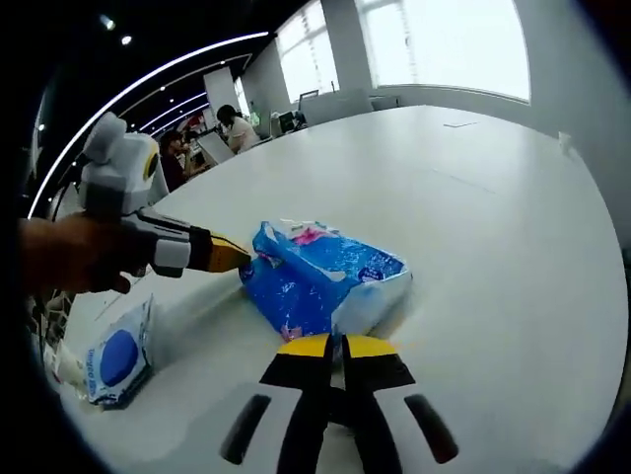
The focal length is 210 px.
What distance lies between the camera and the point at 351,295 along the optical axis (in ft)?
0.41

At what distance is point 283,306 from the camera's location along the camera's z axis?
0.471 feet

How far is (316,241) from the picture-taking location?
17.9cm

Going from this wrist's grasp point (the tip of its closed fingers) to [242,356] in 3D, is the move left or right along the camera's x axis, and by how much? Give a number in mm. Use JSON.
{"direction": "left", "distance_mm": 87}

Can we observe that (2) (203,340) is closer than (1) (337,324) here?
No

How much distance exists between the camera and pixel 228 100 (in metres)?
3.86

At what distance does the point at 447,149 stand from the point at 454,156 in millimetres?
49

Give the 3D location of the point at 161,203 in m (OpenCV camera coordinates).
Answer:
(-0.706, -0.153, 0.628)

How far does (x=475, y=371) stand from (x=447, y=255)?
115 millimetres

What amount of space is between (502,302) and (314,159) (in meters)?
0.47

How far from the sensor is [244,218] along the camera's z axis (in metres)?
0.32

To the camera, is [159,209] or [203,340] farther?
[159,209]

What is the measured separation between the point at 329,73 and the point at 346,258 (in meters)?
3.37

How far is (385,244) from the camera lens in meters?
0.21

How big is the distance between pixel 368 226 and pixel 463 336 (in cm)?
15.7

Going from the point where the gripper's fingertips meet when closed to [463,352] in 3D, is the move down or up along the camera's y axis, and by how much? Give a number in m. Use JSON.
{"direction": "down", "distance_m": 0.024}

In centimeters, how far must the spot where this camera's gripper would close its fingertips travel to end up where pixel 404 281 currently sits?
5.6

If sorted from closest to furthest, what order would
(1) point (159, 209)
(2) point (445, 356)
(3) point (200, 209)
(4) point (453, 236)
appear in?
(2) point (445, 356) < (4) point (453, 236) < (3) point (200, 209) < (1) point (159, 209)

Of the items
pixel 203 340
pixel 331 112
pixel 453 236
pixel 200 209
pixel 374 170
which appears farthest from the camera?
pixel 331 112

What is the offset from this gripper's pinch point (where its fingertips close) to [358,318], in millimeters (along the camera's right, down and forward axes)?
(5, -6, -1)

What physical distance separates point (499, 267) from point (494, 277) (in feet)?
0.06

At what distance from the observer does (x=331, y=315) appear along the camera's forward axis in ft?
0.40

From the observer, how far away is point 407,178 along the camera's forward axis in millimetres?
313

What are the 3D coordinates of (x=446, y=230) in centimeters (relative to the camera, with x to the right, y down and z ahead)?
(12.5, -1.2, 20.7)

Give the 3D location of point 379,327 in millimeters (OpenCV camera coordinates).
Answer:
(34, 64, 143)

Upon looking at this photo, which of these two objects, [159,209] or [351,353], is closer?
[351,353]

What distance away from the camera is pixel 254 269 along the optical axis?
0.18 meters
